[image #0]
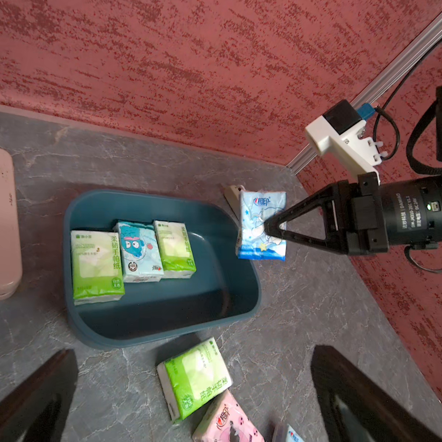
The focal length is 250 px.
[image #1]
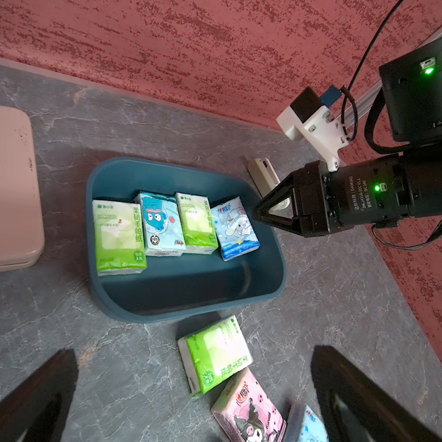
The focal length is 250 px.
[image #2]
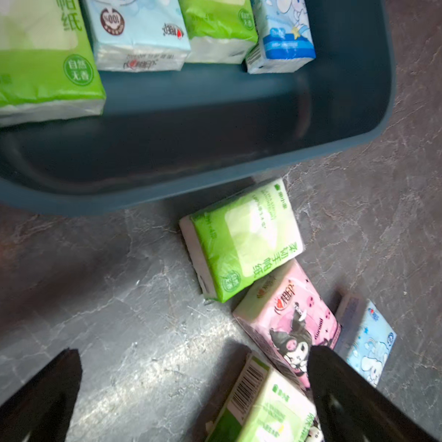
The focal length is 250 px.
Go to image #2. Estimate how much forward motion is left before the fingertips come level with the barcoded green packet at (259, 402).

26 mm

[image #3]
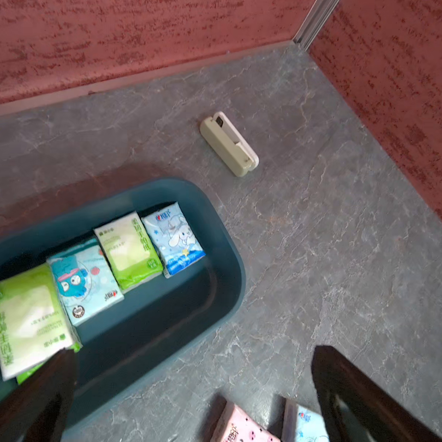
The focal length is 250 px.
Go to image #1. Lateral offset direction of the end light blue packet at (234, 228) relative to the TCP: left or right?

right

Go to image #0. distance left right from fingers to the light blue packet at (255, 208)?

69 mm right

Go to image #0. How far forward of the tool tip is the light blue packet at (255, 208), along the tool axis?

193 mm

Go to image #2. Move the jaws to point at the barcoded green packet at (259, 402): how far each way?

39 mm right, 75 mm down

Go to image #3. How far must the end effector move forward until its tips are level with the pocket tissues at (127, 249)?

173 mm

